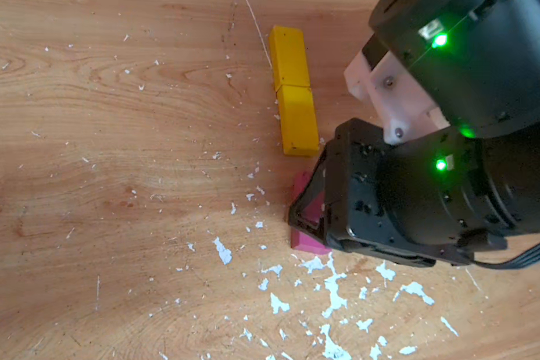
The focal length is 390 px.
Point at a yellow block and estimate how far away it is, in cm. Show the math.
Position in the image: (294, 96)
Edge pixels: (294, 85), (302, 155)
Span in pixels = sqrt((302 - 294)^2 + (155 - 85)^2) = 70 px
Actual span ≈ 6.2 cm
Distance from the camera = focal length * actual span / span in pixels = 390 * 6.2 / 70 = 34.5 cm
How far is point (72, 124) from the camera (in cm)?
29.9
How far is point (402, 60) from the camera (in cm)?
14.2
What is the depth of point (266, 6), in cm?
39.1
